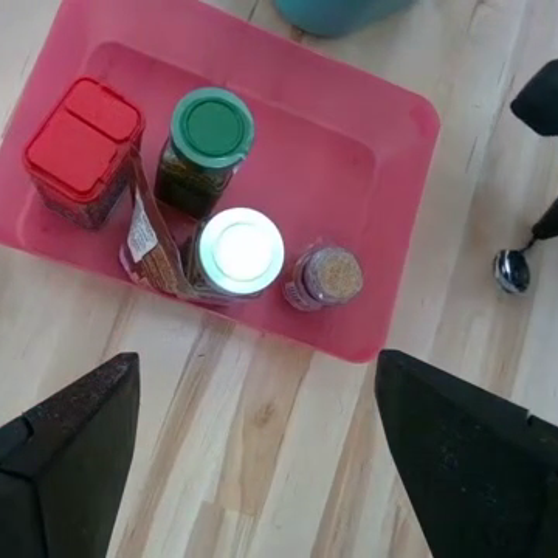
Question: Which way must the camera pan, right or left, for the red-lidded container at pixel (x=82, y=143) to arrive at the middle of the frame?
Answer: Left.

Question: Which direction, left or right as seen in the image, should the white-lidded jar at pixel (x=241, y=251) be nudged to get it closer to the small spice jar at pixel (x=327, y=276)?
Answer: Right.

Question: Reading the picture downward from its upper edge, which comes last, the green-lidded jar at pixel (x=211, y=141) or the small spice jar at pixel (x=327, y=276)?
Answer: The small spice jar.

